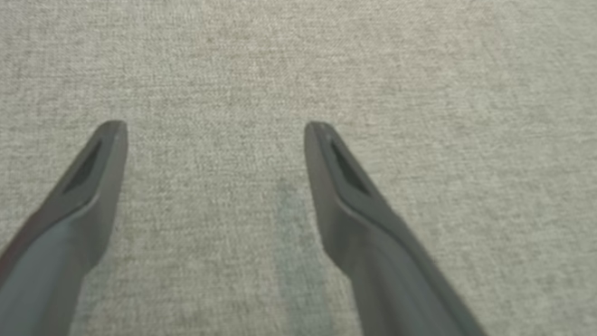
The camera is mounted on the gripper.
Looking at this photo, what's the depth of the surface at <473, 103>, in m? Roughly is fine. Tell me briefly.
In this image, the depth of the surface at <473, 103> is roughly 0.16 meters.
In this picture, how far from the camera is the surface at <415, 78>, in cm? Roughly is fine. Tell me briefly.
Along the camera's viewing axis, the surface at <415, 78> is 16 centimeters out.
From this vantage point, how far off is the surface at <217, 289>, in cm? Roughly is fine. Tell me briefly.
In camera coordinates, the surface at <217, 289> has a depth of 11 centimeters.
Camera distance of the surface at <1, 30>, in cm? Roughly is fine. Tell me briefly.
The surface at <1, 30> is at a depth of 12 centimeters.
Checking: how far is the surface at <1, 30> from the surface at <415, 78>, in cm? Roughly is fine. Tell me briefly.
The Euclidean distance from the surface at <1, 30> to the surface at <415, 78> measures 14 centimeters.
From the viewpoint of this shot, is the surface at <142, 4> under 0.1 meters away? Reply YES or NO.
NO.
